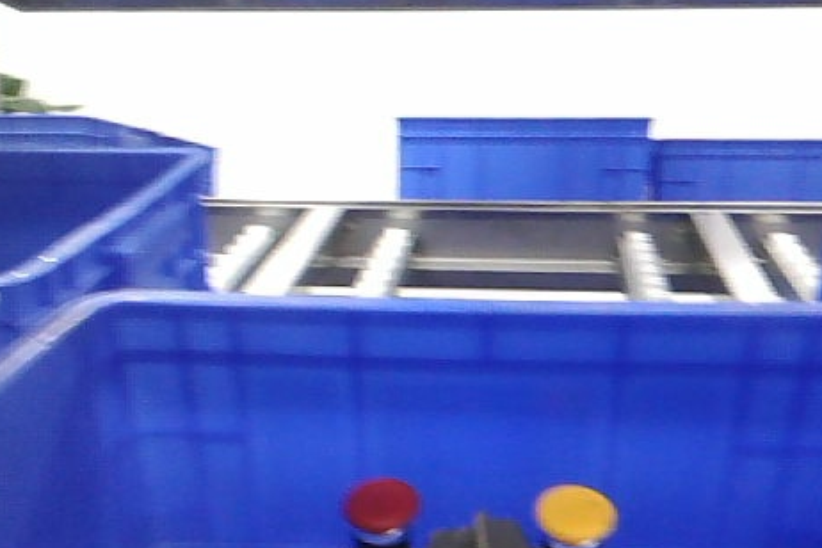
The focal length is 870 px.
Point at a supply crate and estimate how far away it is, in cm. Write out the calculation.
Pixel: (454, 159)
Endpoints: (401, 160), (648, 160)
Size in pixels = 648 - 401 = 247 px
Physical size ≈ 35.5 cm
Depth = focal length × physical size / size in pixels = 870 × 35.5 / 247 = 125.0 cm
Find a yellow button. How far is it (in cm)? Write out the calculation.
Pixel: (577, 515)
Endpoints: (536, 515), (616, 515)
Size in pixels = 616 - 536 = 80 px
Physical size ≈ 3.8 cm
Depth = focal length × physical size / size in pixels = 870 × 3.8 / 80 = 41.3 cm
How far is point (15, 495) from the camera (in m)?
0.377
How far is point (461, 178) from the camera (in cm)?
127.0
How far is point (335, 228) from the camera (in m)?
1.048
